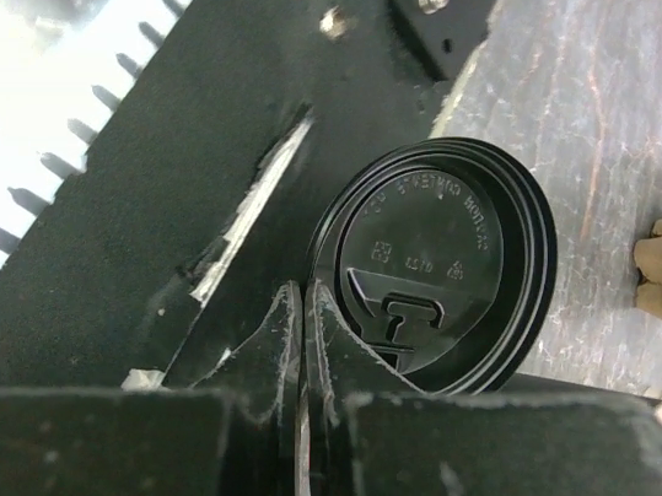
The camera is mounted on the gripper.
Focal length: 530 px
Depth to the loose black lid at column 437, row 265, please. 17.8 centimetres
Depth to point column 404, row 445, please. 3.3 centimetres
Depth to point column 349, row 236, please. 16.2 centimetres
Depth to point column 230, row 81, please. 15.9 centimetres
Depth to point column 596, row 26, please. 34.4 centimetres
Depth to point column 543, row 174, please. 31.3 centimetres
